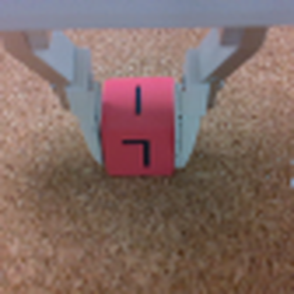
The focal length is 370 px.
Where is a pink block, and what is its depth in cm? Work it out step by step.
Position in the image: (138, 120)
Opposite edges: (103, 126), (173, 126)
Span in the image = 173 - 103 = 70 px
Physical span ≈ 3.2 cm
Depth = focal length · physical span / span in the image = 370 · 3.2 / 70 = 16.9 cm
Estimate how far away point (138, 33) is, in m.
0.272
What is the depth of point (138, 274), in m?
0.155
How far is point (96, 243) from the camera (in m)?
0.164
